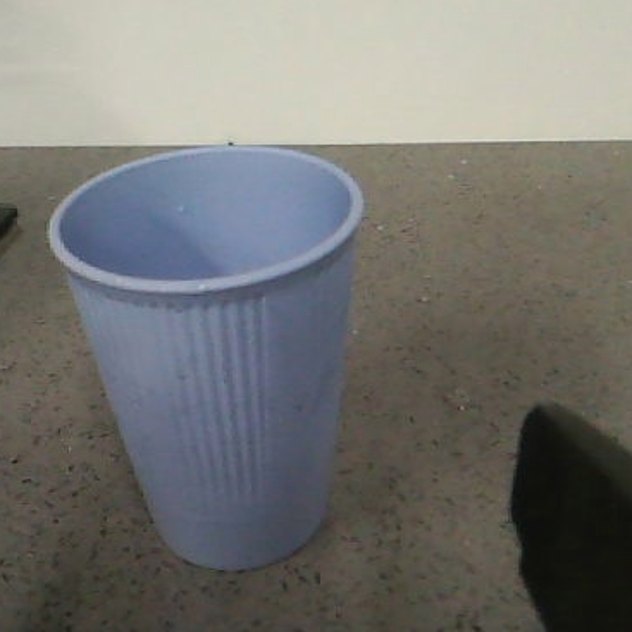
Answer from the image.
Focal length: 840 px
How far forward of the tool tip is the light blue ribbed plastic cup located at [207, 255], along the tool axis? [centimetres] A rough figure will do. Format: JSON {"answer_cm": 15}
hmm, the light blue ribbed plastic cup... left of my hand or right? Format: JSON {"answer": "left"}
